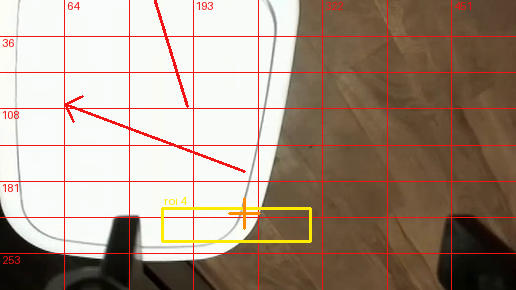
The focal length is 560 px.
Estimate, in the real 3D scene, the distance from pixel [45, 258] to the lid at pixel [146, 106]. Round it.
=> 31 centimeters
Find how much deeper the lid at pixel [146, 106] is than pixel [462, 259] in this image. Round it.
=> 43 centimeters
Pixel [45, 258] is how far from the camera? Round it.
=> 75 centimeters
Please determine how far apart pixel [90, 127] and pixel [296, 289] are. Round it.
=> 105 centimeters
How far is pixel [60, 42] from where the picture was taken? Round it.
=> 55 centimeters
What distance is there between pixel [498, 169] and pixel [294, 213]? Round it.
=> 52 centimeters
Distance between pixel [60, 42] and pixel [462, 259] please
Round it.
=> 48 centimeters
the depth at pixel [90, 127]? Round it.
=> 59 centimeters
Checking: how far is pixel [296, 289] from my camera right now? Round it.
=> 151 centimeters
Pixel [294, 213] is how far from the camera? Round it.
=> 140 centimeters
